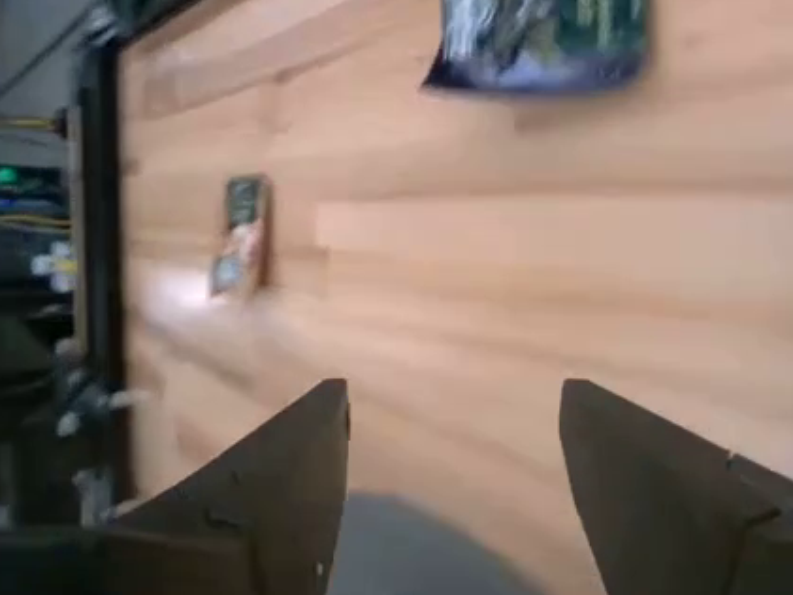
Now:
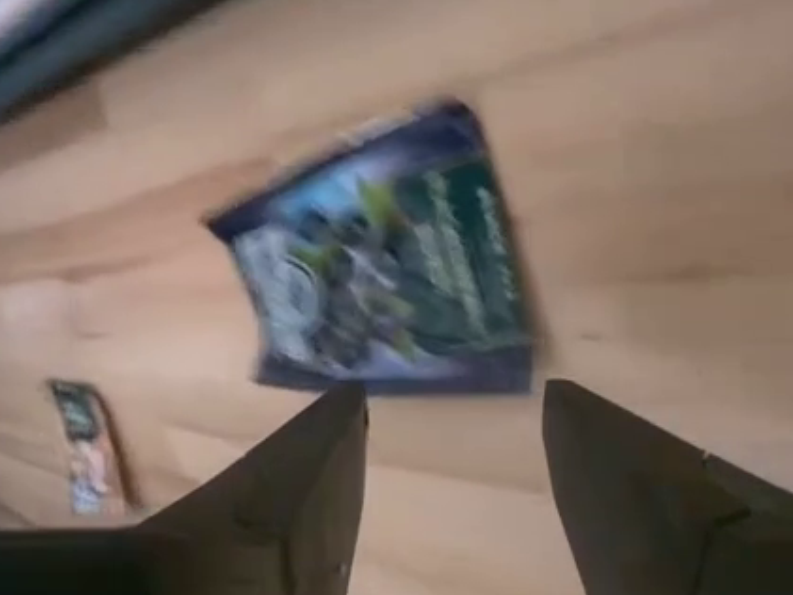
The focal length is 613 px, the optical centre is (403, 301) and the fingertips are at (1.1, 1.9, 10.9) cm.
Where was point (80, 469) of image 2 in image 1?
[229, 251]
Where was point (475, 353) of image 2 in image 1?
[598, 58]
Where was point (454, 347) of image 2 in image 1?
[583, 55]
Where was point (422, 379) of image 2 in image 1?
[550, 87]
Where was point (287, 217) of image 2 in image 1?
out of view
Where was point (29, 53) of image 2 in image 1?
out of view
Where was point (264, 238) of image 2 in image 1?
out of view
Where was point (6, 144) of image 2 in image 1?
out of view
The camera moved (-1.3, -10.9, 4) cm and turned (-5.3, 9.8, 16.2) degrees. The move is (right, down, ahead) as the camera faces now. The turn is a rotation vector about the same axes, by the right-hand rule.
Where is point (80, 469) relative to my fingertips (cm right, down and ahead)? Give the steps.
In image 1: (229, 251)
Lens distortion: small
With the camera's turn undone = (229, 251) rotated by (5.3, -9.8, -16.2) degrees = (92, 259)
Disparity in y = 259 - 469 = -210 px
Pixels from centre = 259 - 301 = -42 px
Depth = (focal length * move down - pixels from centre * move ahead) / disparity = (613 * (-10.9) - (-42) * 4) / (-210) = (-6681.7 - (-168)) / (-210) = -6513.7 / (-210) = 31.0 cm
Right of the camera ~ -16.5 cm
Down from the camera ~ 8.6 cm
From the fingertips = (right, down, depth) - fingertips = (-16.5, 8.6, 31.0) - (1.1, 1.9, 10.9) = (-17.6, 6.7, 20.1) cm
If I closed now, would that point be between the fingertips? no
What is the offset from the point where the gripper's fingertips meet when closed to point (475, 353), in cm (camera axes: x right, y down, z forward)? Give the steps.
In image 1: (598, 58)
Lens distortion: small
With the camera's turn undone = (598, 58) rotated by (5.3, -9.8, -16.2) degrees = (411, -33)
Disparity in y = -33 - 353 = -386 px
Pixels from centre = -33 - 301 = -334 px
Depth = (focal length * move down - pixels from centre * move ahead) / disparity = (613 * (-10.9) - (-334) * 4) / (-386) = (-6681.7 - (-1336)) / (-386) = -5345.7 / (-386) = 13.8 cm
Right of the camera = (x - centre x) * depth / focal length = (475 - 403) * 13.8 / 613 = 1.6 cm
Down from the camera = (y - centre y) * depth / focal length = (353 - 301) * 13.8 / 613 = 1.2 cm
From the fingertips = (right, down, depth) - fingertips = (1.6, 1.2, 13.8) - (1.1, 1.9, 10.9) = (0.5, -0.7, 2.9) cm
If I closed now, would that point be between the fingertips? no
